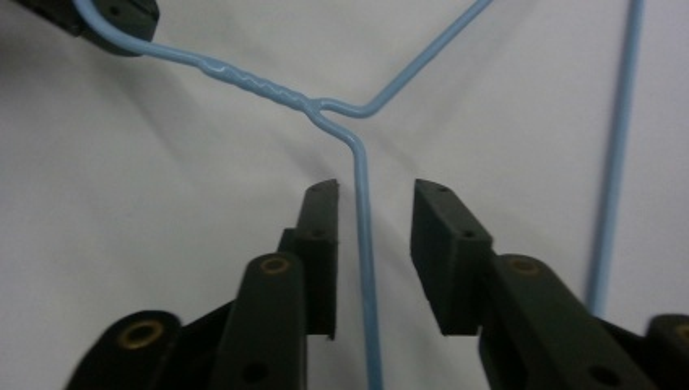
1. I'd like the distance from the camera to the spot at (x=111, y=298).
The estimated depth of the spot at (x=111, y=298) from the camera is 5.3 inches.
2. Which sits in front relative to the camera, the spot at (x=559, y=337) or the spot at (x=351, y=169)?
Between the spot at (x=559, y=337) and the spot at (x=351, y=169), the one closer to the camera is the spot at (x=559, y=337).
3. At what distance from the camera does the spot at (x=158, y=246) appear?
The distance between the lens and the spot at (x=158, y=246) is 5.5 inches.
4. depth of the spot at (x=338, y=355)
The depth at the spot at (x=338, y=355) is 5.0 inches.
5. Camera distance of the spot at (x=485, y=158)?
The camera sees the spot at (x=485, y=158) at a depth of 5.6 inches.
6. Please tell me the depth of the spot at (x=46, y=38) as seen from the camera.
The camera is separated from the spot at (x=46, y=38) by 6.7 inches.
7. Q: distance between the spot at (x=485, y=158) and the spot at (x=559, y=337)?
The distance of the spot at (x=485, y=158) from the spot at (x=559, y=337) is about 4.0 inches.
